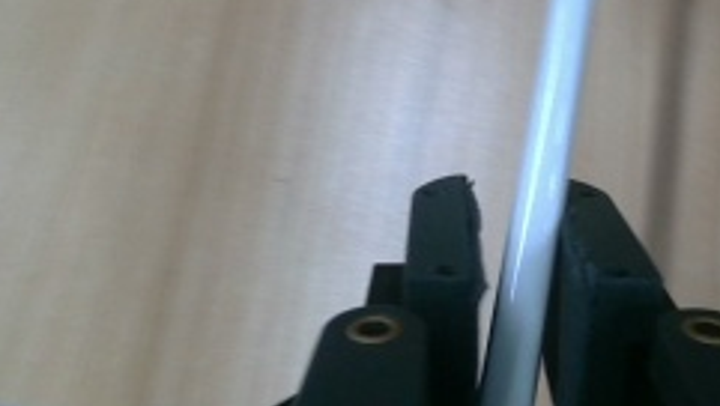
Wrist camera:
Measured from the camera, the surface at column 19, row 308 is 19cm away.
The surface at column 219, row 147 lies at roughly 19cm from the camera.
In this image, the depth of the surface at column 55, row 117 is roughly 21cm.
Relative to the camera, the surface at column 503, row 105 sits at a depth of 17cm.
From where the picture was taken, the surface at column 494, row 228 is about 16cm away.
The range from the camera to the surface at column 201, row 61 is 20cm.
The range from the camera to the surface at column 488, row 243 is 16cm.
